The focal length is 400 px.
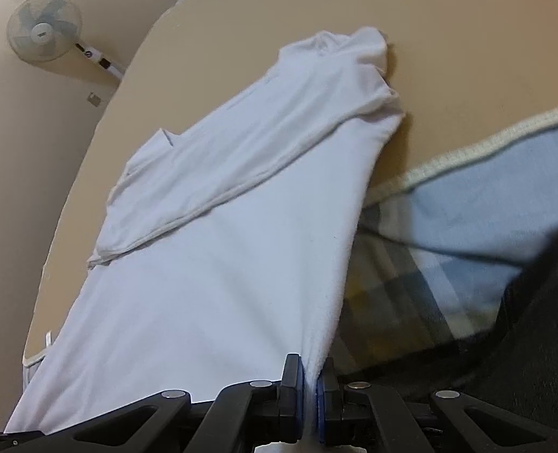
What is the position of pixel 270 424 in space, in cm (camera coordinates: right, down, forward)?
(-0.3, 5.0, 9.3)

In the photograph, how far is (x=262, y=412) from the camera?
0.094 m

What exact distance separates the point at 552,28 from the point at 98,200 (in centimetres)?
81.1

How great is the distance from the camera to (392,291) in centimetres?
27.9

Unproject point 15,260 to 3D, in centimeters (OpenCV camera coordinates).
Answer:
(-123.5, 11.7, 158.6)

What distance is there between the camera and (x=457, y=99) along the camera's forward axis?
342 millimetres

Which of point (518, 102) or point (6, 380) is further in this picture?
point (6, 380)

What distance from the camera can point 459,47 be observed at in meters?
0.376

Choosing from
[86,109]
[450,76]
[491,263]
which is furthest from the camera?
[86,109]

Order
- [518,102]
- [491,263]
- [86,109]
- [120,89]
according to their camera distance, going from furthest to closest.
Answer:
[86,109] > [120,89] > [518,102] > [491,263]

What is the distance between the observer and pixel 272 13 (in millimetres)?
737

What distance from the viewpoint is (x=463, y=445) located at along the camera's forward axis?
6.3 cm

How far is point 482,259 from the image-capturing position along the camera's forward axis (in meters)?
0.249

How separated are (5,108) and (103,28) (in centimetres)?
76.9

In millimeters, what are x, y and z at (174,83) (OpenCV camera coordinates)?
(-237, -327, 852)

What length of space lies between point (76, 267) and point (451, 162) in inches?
25.76

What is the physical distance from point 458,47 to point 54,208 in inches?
78.95

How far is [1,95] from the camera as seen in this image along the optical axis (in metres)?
1.696

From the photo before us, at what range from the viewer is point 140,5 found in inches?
80.75

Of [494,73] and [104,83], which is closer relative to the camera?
[494,73]

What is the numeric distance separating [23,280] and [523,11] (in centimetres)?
197.7

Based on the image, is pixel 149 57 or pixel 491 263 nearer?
pixel 491 263

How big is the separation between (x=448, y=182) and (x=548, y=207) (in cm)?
8.3
